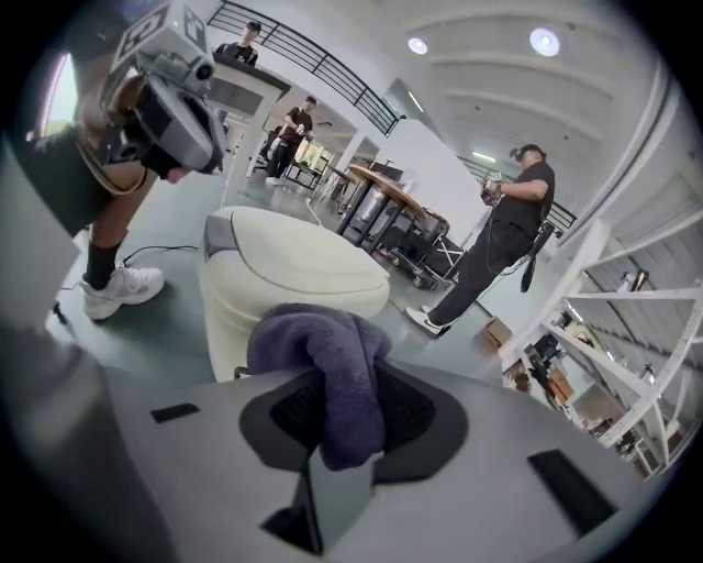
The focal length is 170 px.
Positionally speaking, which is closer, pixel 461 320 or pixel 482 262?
pixel 482 262

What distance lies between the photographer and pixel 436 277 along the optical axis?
2.445 meters

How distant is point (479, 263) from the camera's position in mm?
937

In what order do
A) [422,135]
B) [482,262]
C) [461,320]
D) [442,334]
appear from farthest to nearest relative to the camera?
1. [422,135]
2. [461,320]
3. [442,334]
4. [482,262]

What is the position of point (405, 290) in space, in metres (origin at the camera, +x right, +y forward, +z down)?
(0.554, 1.680, 0.149)

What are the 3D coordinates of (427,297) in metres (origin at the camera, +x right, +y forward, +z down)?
(0.914, 1.907, 0.255)

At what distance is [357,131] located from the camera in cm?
410.9

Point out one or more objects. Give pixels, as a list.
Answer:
- bunched purple cloth (327,367)

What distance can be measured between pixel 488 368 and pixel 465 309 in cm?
84.9

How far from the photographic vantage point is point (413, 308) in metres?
1.413

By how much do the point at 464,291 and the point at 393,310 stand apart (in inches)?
20.18

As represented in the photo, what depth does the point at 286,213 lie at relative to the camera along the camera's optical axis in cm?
164.7

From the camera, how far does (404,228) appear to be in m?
2.157

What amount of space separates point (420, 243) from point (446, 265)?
83.8 cm

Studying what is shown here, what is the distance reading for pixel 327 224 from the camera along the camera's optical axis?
213.9cm

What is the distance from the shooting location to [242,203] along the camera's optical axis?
4.121 feet

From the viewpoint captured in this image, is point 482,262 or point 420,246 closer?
point 482,262

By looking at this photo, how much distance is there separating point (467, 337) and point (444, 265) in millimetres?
1236
